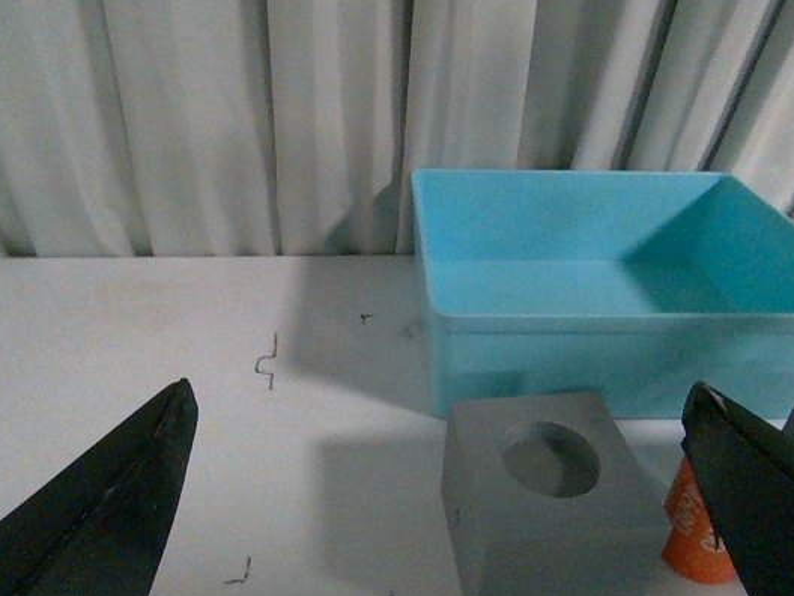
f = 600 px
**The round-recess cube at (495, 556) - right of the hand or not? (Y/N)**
Y

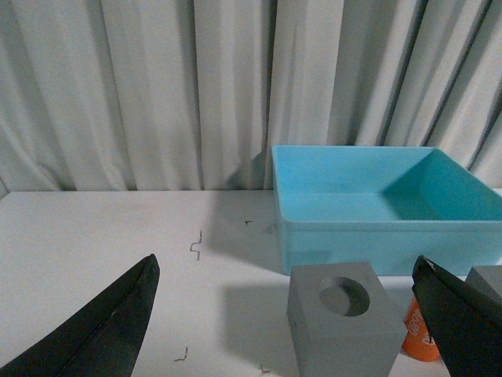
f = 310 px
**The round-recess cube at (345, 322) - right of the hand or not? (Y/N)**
Y

